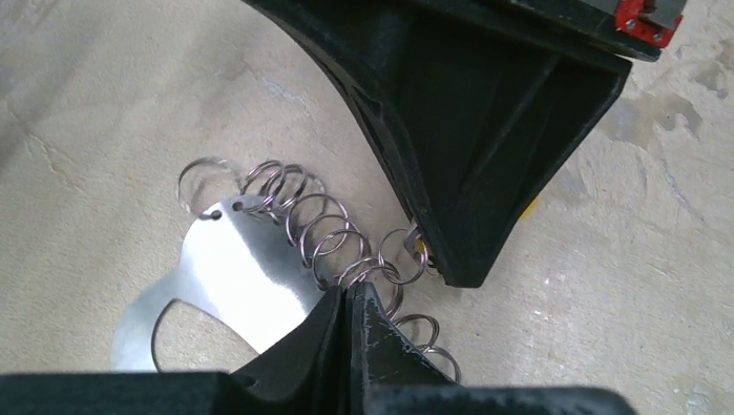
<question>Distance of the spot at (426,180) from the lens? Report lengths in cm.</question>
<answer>11.9cm.</answer>
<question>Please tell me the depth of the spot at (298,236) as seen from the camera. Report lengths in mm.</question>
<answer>171mm.</answer>
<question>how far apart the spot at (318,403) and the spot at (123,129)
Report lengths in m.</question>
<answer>0.167m.</answer>
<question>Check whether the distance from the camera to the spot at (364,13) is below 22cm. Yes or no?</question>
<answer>Yes.</answer>
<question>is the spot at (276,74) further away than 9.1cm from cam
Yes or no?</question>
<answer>Yes.</answer>
